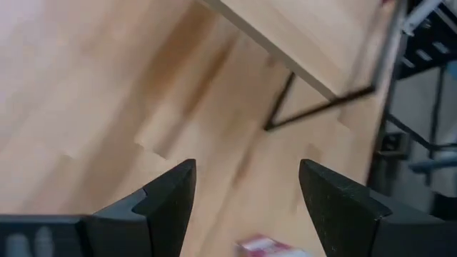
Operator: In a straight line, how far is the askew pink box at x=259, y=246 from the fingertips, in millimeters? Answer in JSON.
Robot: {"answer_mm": 242}
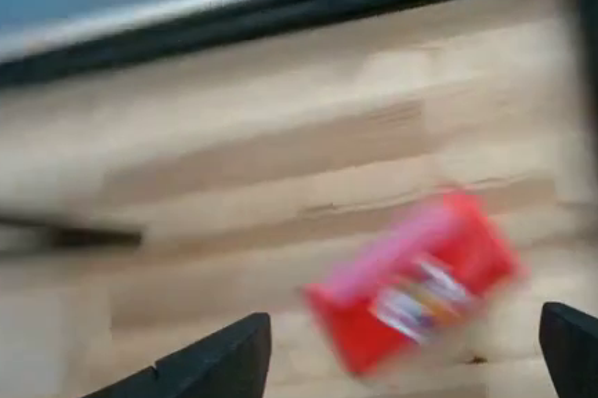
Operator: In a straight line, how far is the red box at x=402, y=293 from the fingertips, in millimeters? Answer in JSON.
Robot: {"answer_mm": 56}
